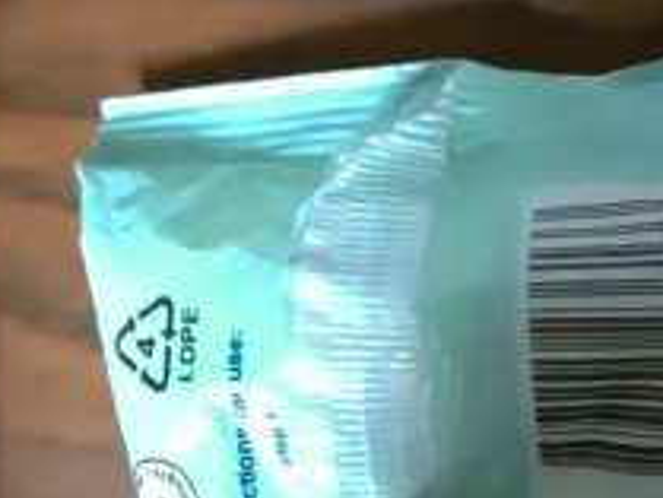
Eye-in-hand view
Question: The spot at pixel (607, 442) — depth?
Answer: 10.3 cm

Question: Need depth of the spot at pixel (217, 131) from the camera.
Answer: 11.9 cm

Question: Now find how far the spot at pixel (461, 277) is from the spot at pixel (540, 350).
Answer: 1.1 cm

